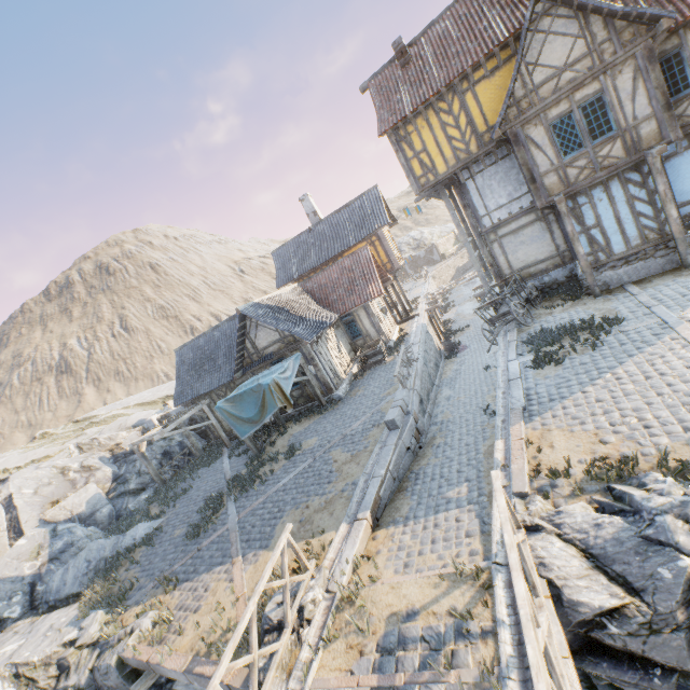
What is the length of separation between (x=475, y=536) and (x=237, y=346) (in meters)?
14.2

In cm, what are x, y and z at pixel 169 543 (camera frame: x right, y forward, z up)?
(-629, 1238, -714)

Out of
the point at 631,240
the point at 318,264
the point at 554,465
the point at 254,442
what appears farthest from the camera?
the point at 318,264

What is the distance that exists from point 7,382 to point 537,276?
99386mm

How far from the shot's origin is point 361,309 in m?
21.2

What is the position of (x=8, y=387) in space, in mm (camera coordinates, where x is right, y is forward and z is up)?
(-69031, 70688, -8725)

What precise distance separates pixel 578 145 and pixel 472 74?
5078 millimetres

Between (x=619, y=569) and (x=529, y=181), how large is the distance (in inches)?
497

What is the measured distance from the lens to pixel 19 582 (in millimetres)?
12977

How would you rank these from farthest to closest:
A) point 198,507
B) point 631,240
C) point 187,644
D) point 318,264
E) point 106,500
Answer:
point 318,264 → point 106,500 → point 198,507 → point 631,240 → point 187,644

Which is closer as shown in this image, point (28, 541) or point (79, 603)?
point (79, 603)

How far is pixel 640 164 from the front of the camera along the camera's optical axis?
11.4m

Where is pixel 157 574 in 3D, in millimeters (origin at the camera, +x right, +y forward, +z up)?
(-5892, 10867, -7216)

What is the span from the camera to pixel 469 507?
737 cm

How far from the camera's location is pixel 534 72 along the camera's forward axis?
38.0 ft

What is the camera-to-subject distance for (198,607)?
8.44m

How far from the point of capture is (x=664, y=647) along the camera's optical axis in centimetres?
420

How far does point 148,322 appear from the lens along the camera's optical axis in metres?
75.6

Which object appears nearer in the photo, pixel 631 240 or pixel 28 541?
pixel 631 240

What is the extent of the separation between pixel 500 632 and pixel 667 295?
36.8 feet

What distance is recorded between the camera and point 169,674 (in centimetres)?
725

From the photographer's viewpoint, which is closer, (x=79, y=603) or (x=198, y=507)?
(x=79, y=603)

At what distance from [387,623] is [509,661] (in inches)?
76.6
